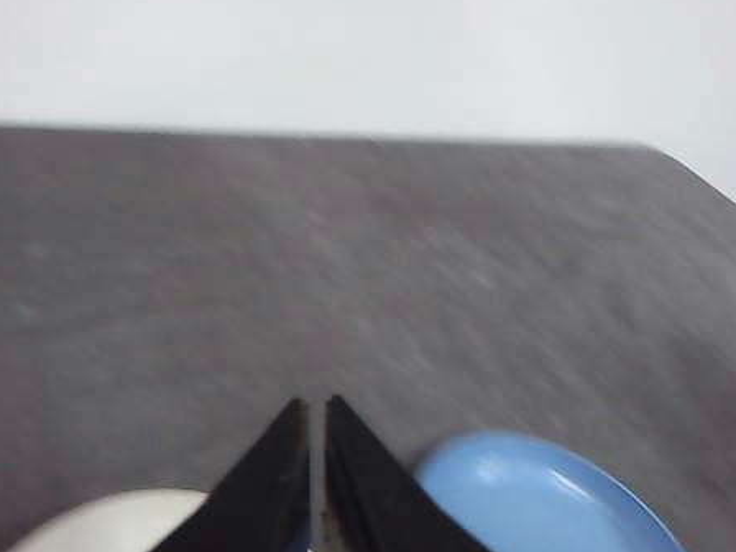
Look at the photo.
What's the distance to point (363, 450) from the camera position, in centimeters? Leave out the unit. 10.3
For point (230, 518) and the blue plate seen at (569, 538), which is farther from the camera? blue plate seen at (569, 538)
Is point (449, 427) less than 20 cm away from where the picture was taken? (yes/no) no
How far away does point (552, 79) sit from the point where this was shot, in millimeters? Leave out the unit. 1010
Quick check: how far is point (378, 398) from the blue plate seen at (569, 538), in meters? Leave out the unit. 0.161
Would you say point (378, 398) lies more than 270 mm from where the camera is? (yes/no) yes
